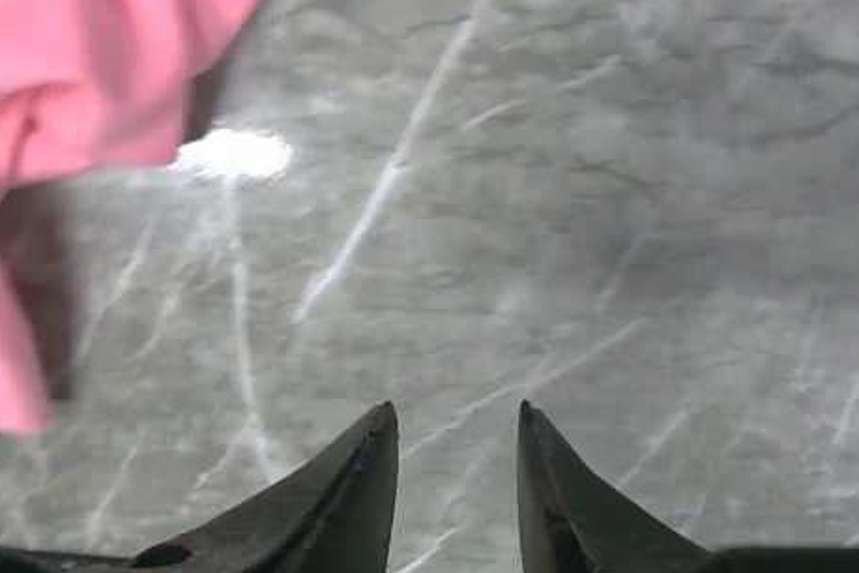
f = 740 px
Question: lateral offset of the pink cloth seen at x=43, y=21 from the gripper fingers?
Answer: 86 millimeters left.

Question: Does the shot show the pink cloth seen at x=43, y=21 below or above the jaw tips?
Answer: Above.

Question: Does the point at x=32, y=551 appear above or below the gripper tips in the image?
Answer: Below.

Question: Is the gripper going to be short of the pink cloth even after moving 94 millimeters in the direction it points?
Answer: Nope.

